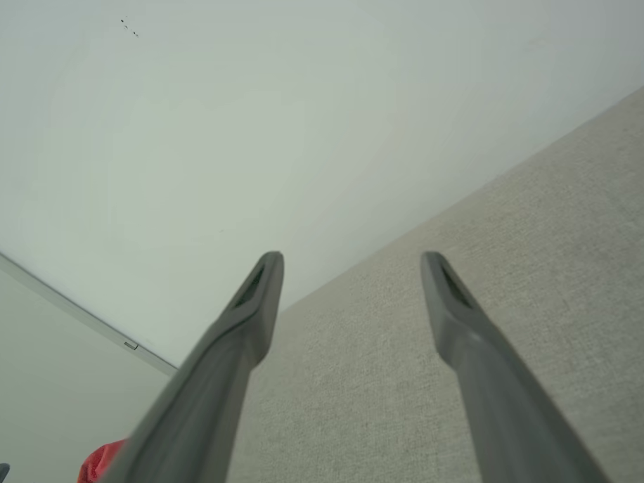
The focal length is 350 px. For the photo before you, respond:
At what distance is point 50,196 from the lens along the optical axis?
803 mm

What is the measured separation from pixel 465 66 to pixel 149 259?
0.784m

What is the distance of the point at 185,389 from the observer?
6.8 cm

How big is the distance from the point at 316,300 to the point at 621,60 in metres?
0.566

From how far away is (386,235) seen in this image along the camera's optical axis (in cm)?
68.0

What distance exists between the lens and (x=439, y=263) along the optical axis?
94mm

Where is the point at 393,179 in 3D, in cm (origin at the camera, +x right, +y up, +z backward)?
(13.0, 11.4, -61.7)

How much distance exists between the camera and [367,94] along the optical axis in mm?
549

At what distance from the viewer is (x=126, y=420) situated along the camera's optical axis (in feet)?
3.065

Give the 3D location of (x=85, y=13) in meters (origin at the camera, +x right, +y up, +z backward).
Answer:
(-0.389, 0.374, -0.569)

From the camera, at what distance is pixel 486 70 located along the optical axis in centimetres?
49.5

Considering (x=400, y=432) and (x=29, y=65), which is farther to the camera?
(x=29, y=65)

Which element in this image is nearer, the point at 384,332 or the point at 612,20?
the point at 384,332

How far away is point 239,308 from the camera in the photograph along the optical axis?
8.7cm

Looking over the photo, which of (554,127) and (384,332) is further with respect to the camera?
(554,127)

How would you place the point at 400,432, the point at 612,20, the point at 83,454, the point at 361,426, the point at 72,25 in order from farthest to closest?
the point at 83,454 > the point at 72,25 > the point at 612,20 > the point at 361,426 > the point at 400,432

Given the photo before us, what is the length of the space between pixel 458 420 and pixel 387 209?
0.472 meters

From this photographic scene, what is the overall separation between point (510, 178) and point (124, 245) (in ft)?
2.716

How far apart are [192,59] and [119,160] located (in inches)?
10.85

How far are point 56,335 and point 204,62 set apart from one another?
0.828 meters

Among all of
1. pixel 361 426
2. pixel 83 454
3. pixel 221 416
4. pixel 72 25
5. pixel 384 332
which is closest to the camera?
pixel 221 416

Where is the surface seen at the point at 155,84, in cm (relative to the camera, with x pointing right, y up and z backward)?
(-29.0, 27.5, -61.3)

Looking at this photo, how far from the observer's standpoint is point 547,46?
46.0 cm
